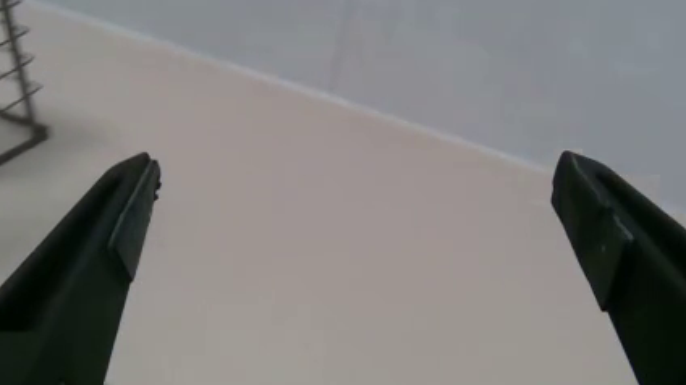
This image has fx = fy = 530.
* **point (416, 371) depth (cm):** 41.8
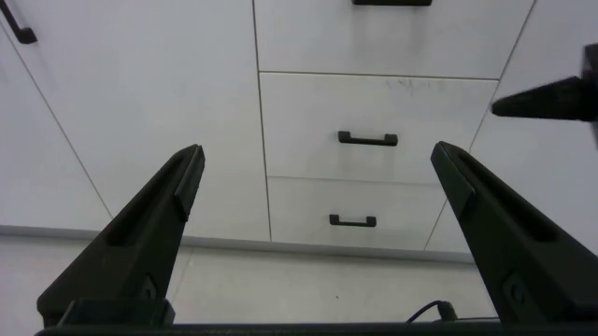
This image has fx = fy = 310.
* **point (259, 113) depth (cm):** 52.8
